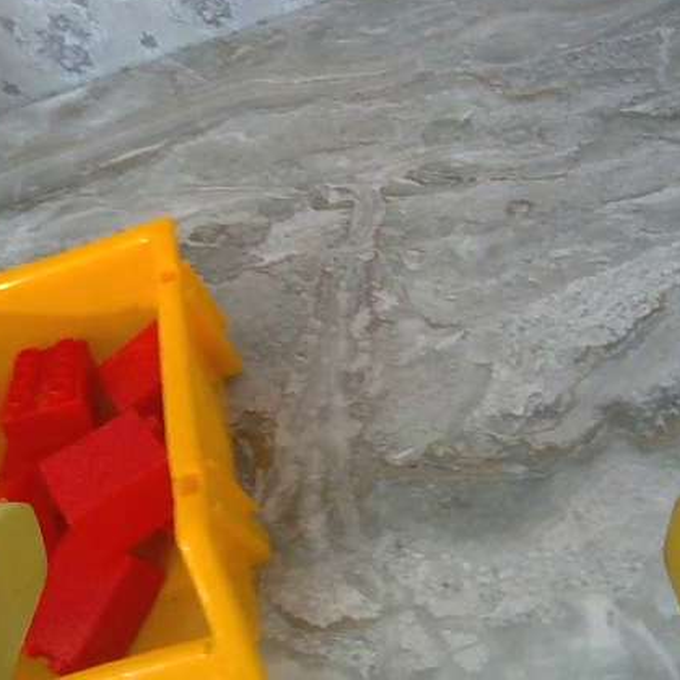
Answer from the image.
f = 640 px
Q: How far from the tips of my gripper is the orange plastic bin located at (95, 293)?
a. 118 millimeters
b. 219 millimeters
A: b. 219 millimeters
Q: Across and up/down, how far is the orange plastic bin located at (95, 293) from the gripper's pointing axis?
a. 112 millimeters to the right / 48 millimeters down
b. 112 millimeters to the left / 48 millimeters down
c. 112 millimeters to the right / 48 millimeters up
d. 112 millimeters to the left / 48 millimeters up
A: b. 112 millimeters to the left / 48 millimeters down
